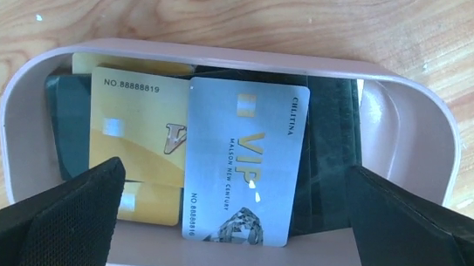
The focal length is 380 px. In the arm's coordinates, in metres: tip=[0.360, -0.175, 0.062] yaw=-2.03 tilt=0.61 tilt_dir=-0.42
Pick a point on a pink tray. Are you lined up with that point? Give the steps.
Pink tray: pixel (410, 142)
Where the gripper would land if lowered straight down: (236, 144)
Error right in the picture ≈ 0.088 m
Error up in the picture ≈ -0.001 m
Picture right, in the arm's axes = (cos(yaw), sin(yaw)) = (cos(-2.03), sin(-2.03)) = (-0.443, -0.896)
Picture up, in the arm's axes = (-sin(yaw), cos(yaw)) = (0.896, -0.443)
Move = error right × picture right + error up × picture up = 0.088 × (-0.443, -0.896) + (-0.001) × (0.896, -0.443) = (-0.040, -0.078) m
Goal = tip + move = (0.360, -0.175) + (-0.040, -0.078) = (0.320, -0.253) m
Length of the move = √((-0.040)² + (-0.078)²) = 0.088 m
Lined up (within 0.02 m)? 0.088 ≥ 0.02, so no
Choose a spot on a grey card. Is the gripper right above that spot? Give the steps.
Grey card: pixel (246, 114)
Where the gripper would land if lowered straight down: (236, 144)
Error right in the picture ≈ 0.004 m
Error up in the picture ≈ 0.015 m
Picture right, in the arm's axes = (cos(yaw), sin(yaw)) = (cos(-2.03), sin(-2.03)) = (-0.443, -0.896)
Picture up, in the arm's axes = (-sin(yaw), cos(yaw)) = (0.896, -0.443)
Move = error right × picture right + error up × picture up = 0.004 × (-0.443, -0.896) + 0.015 × (0.896, -0.443) = (0.012, -0.010) m
Goal = tip + move = (0.360, -0.175) + (0.012, -0.010) = (0.372, -0.185) m
Length of the move = √(0.012² + (-0.010)²) = 0.016 m
Lined up (within 0.02 m)? 0.016 < 0.02, so yes
